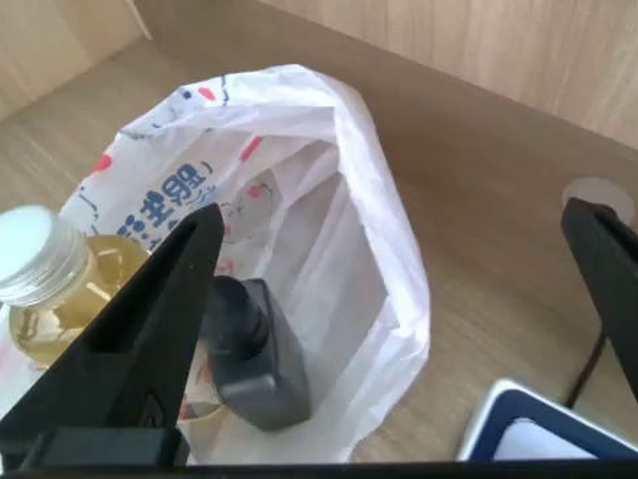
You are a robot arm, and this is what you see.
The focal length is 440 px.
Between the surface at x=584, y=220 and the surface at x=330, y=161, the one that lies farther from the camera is the surface at x=330, y=161.
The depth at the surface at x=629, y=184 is 0.365 m.
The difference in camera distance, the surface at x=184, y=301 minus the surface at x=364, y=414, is -0.133 m.
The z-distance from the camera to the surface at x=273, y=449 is 0.278 m.
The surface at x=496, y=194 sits 0.381 m from the camera.
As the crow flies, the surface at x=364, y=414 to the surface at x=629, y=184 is 0.320 m.
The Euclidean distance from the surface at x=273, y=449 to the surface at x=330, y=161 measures 0.233 m.
